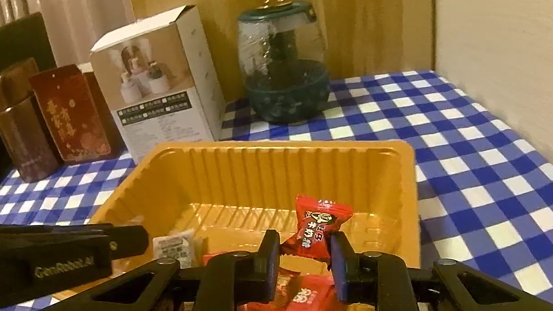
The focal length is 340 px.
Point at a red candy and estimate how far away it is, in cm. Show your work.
Pixel: (319, 217)
Endpoints: (307, 257), (326, 200)
Apparent span = √((326 − 307)² + (257 − 200)²) = 60 px
Real span ≈ 2.8 cm
Depth = focal length × real span ÷ apparent span = 340 × 2.8 ÷ 60 = 15.9 cm
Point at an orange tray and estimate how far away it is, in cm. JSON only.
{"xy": [231, 191], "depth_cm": 35.1}
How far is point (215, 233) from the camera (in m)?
0.326
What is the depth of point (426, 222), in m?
0.300
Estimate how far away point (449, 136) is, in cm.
40.8
